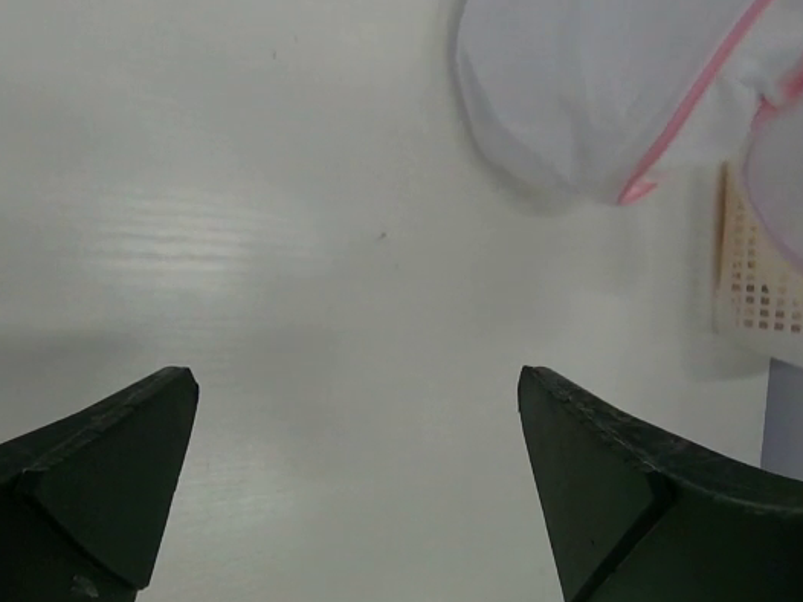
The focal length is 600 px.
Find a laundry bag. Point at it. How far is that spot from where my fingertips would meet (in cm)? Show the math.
Where the fingertips would meet: at (354, 377), depth ≈ 14.9 cm
Laundry bag: at (620, 60), depth ≈ 27.4 cm
Forward = object depth - fingertip depth = 27.4 - 14.9 = 12.5 cm
Right of the fingertips ≈ 11.8 cm
Down from the fingertips ≈ -13.3 cm
Total distance = √(forward² + right² + down²) = √(12.5² + 11.8² + (-13.3)²) = 21.7 cm
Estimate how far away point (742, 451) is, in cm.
64.1
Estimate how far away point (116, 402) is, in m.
0.117
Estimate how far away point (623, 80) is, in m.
0.273
